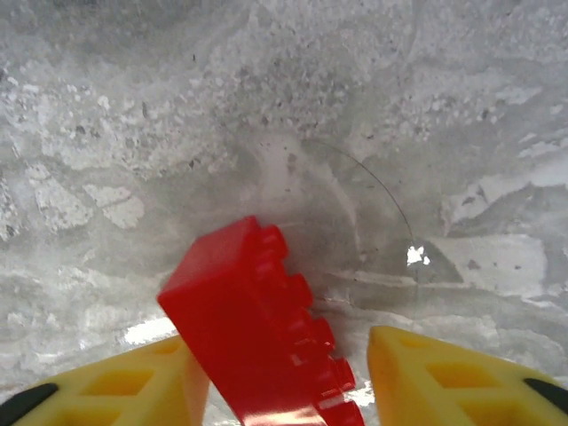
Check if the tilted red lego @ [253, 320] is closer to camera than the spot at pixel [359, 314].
Yes
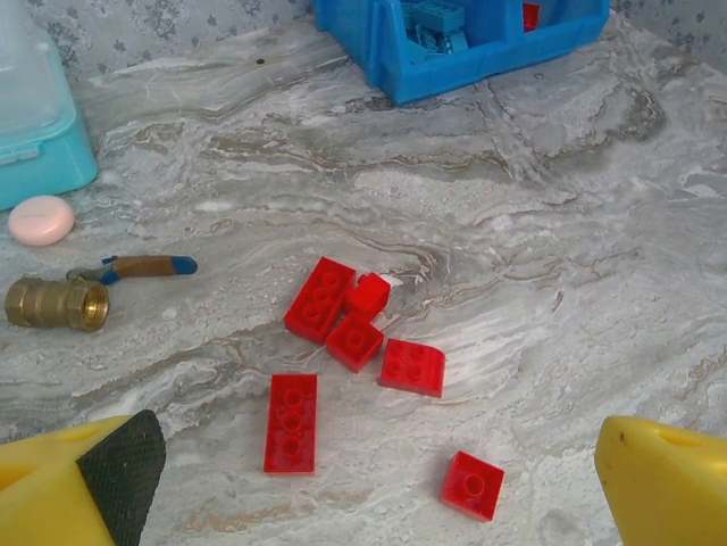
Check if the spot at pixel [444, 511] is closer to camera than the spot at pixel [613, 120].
Yes
